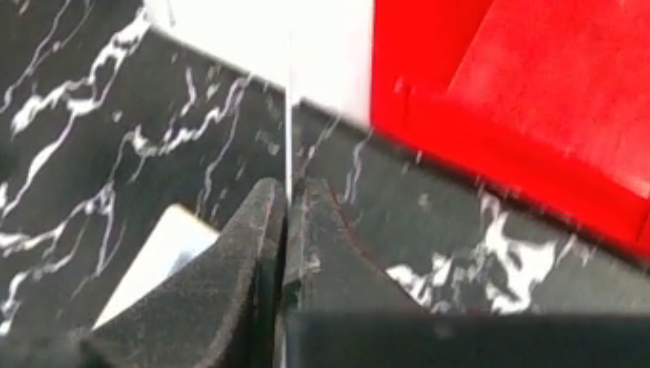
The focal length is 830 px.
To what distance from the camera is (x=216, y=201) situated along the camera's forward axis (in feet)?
1.21

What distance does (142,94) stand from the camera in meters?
0.40

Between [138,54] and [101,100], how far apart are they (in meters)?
0.03

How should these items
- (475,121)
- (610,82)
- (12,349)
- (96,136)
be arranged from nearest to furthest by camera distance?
(12,349) → (475,121) → (610,82) → (96,136)

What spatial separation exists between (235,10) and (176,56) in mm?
75

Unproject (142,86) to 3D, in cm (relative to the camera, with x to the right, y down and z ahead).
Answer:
(-8.9, -4.8, 39.9)

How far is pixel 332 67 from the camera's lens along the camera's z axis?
1.034 feet

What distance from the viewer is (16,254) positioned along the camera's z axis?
0.41 metres

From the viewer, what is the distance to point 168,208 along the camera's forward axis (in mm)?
376

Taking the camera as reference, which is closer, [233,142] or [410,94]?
[410,94]

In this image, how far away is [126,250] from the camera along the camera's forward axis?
0.38m

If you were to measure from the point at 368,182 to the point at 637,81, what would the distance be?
112 mm

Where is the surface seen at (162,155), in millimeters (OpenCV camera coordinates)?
(-75, -14, 385)

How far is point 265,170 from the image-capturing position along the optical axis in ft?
1.19

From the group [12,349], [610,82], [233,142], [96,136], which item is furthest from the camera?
[96,136]

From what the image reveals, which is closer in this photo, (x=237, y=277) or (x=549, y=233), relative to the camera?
(x=237, y=277)

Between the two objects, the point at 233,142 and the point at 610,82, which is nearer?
the point at 610,82

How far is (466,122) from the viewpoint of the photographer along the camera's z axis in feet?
0.94

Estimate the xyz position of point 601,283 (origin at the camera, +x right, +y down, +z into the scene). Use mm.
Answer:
(99, 35, 300)

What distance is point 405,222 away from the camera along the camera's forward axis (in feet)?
1.09

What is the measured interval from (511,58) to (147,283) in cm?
18.4

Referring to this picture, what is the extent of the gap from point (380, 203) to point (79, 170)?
155mm

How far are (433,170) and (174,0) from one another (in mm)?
131
